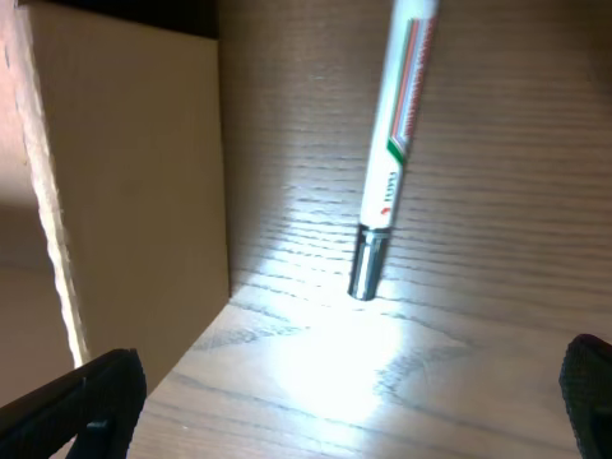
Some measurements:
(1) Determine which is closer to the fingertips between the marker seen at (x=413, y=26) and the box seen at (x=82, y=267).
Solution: The box.
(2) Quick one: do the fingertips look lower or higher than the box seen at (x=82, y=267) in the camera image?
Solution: Lower.
